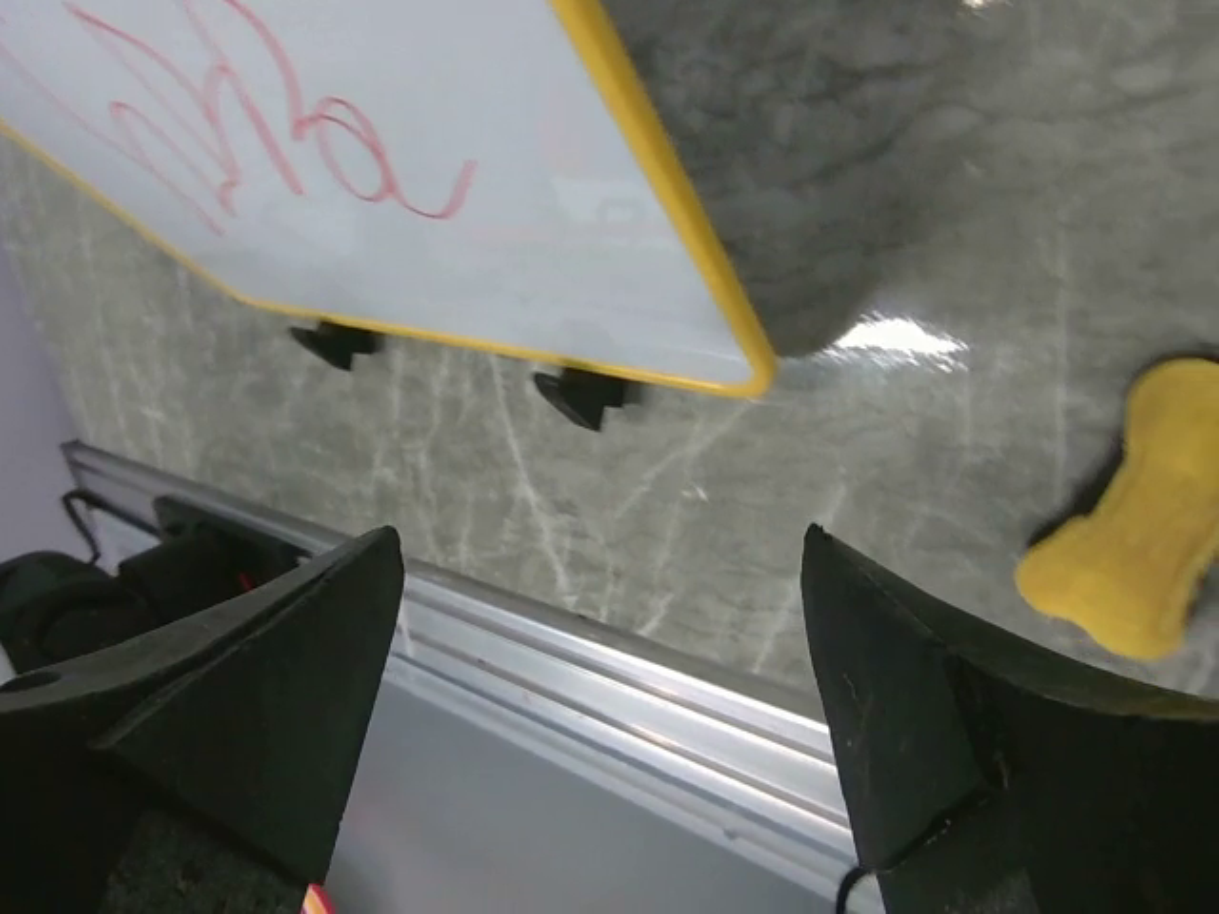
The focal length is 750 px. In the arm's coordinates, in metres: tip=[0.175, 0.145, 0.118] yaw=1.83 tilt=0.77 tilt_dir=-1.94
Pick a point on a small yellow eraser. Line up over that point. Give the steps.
Small yellow eraser: at (1119, 572)
Spot straight below the gripper: (832, 389)
Gap right in the image ~ 0.083 m
Gap up in the image ~ -0.022 m
Image right, in the arm's axes = (cos(yaw), sin(yaw)) = (cos(1.83), sin(1.83)) = (-0.256, 0.967)
Image up, in the arm's axes = (-sin(yaw), cos(yaw)) = (-0.967, -0.256)
Move = gap right * image right + gap up * image up = 0.083 * (-0.256, 0.967) + (-0.022) * (-0.967, -0.256) = (0.000, 0.086) m
New position = tip + move = (0.175, 0.145) + (0.000, 0.086) = (0.175, 0.231) m
Length of the move = sqrt(0.000**2 + 0.086**2) = 0.086 m
Lined up to begin with (within 0.02 m)? 0.086 >= 0.02, so no
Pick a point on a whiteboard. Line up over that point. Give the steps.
Whiteboard: at (454, 172)
Spot straight below the gripper: (832, 389)
Gap right in the image ~ -0.064 m
Gap up in the image ~ 0.064 m
Image right, in the arm's axes = (cos(yaw), sin(yaw)) = (cos(1.83), sin(1.83)) = (-0.256, 0.967)
Image up, in the arm's axes = (-sin(yaw), cos(yaw)) = (-0.967, -0.256)
Move = gap right * image right + gap up * image up = -0.064 * (-0.256, 0.967) + 0.064 * (-0.967, -0.256) = (-0.046, -0.078) m
New position = tip + move = (0.175, 0.145) + (-0.046, -0.078) = (0.129, 0.067) m
Length of the move = sqrt((-0.046)**2 + (-0.078)**2) = 0.091 m
Lined up to begin with (within 0.02 m)? 0.091 >= 0.02, so no
